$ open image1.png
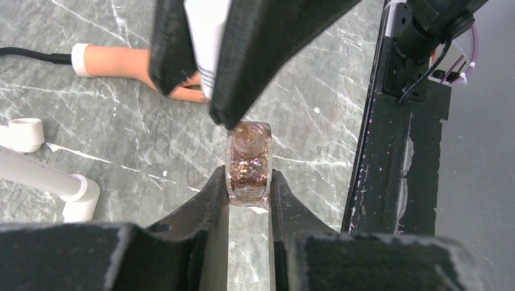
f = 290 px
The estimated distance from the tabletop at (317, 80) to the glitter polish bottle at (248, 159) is 37.6cm.
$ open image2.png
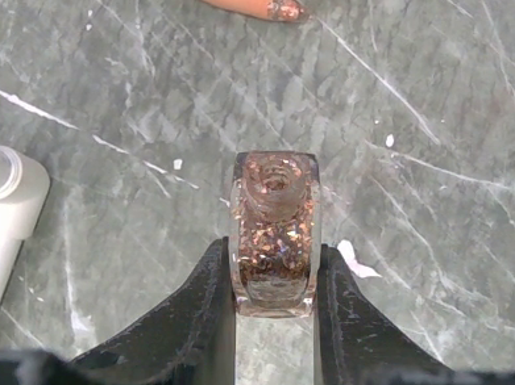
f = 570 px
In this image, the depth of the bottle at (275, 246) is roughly 12.5cm.
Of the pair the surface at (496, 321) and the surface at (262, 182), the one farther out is the surface at (496, 321).
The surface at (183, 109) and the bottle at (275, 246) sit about 28.4cm from each other.
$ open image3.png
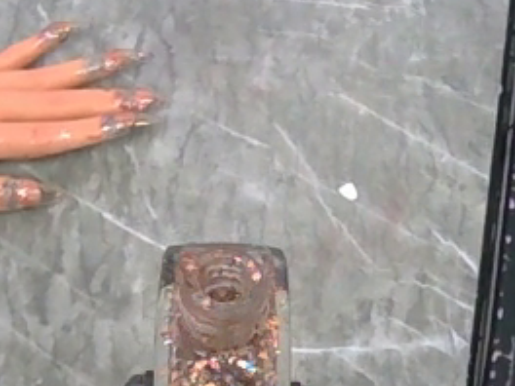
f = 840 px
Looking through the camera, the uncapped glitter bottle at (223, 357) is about 12.2cm away.
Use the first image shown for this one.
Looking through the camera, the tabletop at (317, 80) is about 46.8cm away.
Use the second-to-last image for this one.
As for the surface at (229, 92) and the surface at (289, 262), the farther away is the surface at (229, 92).
